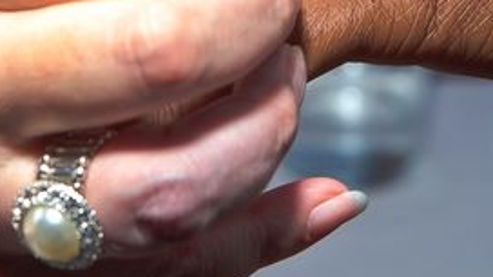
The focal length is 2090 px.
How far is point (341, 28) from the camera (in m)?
0.49
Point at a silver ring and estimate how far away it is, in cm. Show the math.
Location: (60, 207)
Endpoints: (53, 267), (69, 134)
Size in pixels = sqrt((69 - 53)^2 + (267 - 134)^2) = 134 px
Actual size: about 2.7 cm
Distance from the camera = focal length * actual size / size in pixels = 2090 * 2.7 / 134 = 42.1 cm
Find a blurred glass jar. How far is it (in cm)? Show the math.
Location: (363, 124)
Endpoints: (287, 167), (434, 82)
Size in pixels = sqrt((434 - 287)^2 + (167 - 82)^2) = 170 px
Actual size: about 6.4 cm
Distance from the camera = focal length * actual size / size in pixels = 2090 * 6.4 / 170 = 78.7 cm
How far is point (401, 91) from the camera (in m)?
0.81
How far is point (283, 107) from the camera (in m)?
0.44
